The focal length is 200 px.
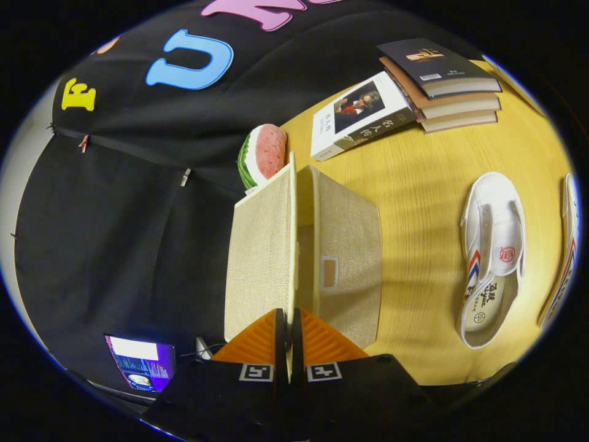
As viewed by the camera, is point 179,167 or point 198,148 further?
point 179,167

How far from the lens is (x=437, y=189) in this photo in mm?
264

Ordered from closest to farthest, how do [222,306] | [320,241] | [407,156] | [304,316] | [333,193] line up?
[304,316]
[320,241]
[333,193]
[407,156]
[222,306]

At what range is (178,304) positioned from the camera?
834 millimetres

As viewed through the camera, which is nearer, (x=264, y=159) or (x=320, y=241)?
(x=320, y=241)

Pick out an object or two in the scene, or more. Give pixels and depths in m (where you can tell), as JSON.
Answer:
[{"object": "watermelon-slice toy", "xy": [263, 154], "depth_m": 0.537}, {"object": "worktop", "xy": [419, 183], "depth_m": 0.291}, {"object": "beige storage box", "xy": [350, 257], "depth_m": 0.232}, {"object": "storage box lid", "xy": [261, 257]}]

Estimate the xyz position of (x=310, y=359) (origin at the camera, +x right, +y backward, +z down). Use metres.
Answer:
(0.009, -0.076, 0.077)

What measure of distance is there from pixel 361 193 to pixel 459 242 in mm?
219

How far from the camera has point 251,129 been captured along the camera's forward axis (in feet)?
2.632

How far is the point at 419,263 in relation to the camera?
26.2 centimetres

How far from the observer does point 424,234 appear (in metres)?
0.268

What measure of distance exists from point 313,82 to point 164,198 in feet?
3.164

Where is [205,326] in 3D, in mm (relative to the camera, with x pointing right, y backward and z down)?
(-487, -880, 656)

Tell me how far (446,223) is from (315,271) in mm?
225

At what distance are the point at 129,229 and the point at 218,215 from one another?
1.722 feet

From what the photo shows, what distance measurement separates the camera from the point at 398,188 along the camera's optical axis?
1.059ft

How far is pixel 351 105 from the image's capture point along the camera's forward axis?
1.215 feet

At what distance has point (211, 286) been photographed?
98.4cm
